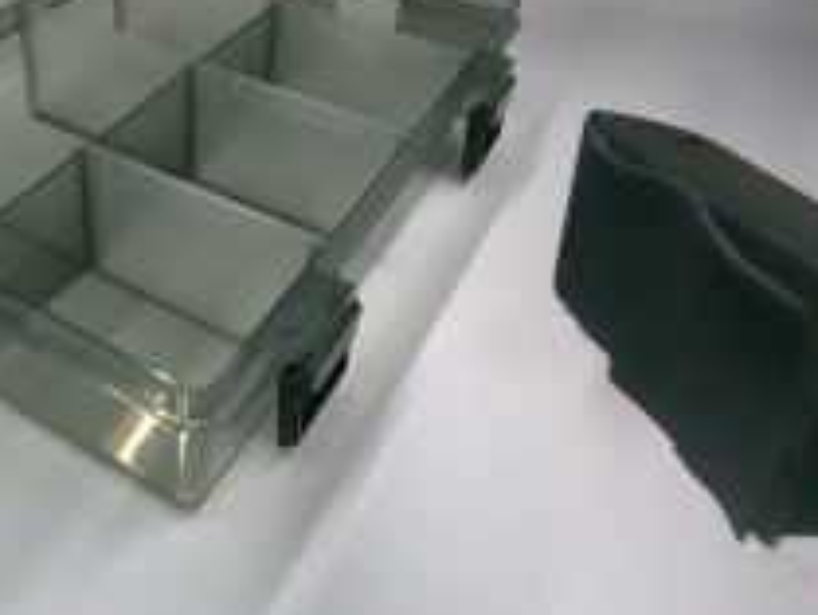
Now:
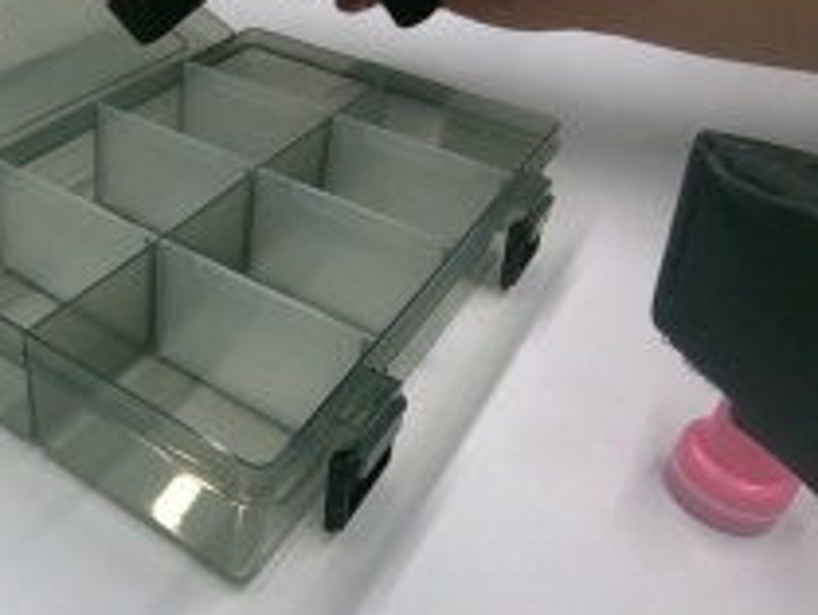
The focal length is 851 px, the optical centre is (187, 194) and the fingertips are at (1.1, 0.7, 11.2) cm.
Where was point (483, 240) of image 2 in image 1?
[441, 128]
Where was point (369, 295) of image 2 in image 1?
[320, 192]
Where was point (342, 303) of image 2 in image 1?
[291, 202]
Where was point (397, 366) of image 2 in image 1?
[350, 268]
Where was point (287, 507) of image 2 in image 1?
[237, 424]
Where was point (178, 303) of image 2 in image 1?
[113, 213]
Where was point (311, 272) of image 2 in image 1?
[257, 170]
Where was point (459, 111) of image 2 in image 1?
out of view
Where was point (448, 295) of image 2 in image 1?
[404, 188]
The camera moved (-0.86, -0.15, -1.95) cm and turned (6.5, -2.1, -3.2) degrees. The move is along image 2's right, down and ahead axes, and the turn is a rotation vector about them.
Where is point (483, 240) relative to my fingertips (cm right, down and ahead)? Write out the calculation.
In image 1: (441, 128)
Lens distortion: small
Corrected for the turn = (441, 128) rotated by (-6.5, 2.1, 3.2) degrees = (476, 240)
Shift in x = 476 - 483 = -7 px, too small to triangulate
Depth by eye ≈ 24.2 cm
Right of the camera = (x - centre x) · depth / focal length = (483 - 187) · 24.2 / 851 = 8.4 cm
Down from the camera = (y - centre y) · depth / focal length = (240 - 194) · 24.2 / 851 = 1.3 cm
Offset = (right, down, depth) - fingertips = (8.4, 1.3, 24.2) - (1.1, 0.7, 11.2) = (7.3, 0.6, 13.0) cm
Is that point where the fingertips would close? no
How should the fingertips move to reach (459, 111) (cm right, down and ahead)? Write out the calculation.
In image 1: out of view, so can't triangulate
Depth by eye ≈ 31.3 cm
Right of the camera = (x - centre x) · depth / focal length = (459 - 187) · 31.3 / 851 = 10.0 cm
Down from the camera = (y - centre y) · depth / focal length = (111 - 194) · 31.3 / 851 = -3.1 cm
Offset = (right, down, depth) - fingertips = (10.0, -3.1, 31.3) - (1.1, 0.7, 11.2) = (8.9, -3.8, 20.1) cm
Is that point where the fingertips would close? no
